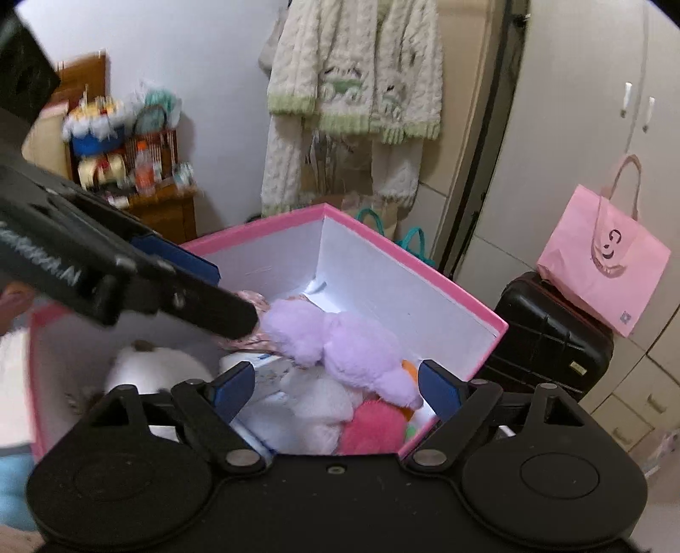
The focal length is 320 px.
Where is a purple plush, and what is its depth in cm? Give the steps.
Pixel: (293, 323)
Opposite edges: (263, 331), (322, 334)
Apparent span = √((322 − 263)² + (334 − 331)²) = 59 px
Real span ≈ 4.0 cm
Distance from the camera = focal length × real span / apparent span = 320 × 4.0 / 59 = 21.7 cm
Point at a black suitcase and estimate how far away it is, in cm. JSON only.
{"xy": [551, 340], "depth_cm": 63.0}
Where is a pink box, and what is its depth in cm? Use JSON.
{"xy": [317, 252], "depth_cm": 33.7}
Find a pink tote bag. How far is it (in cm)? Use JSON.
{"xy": [600, 258], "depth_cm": 55.5}
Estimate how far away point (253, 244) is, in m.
0.270
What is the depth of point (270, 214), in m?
0.952
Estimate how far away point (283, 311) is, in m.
0.219
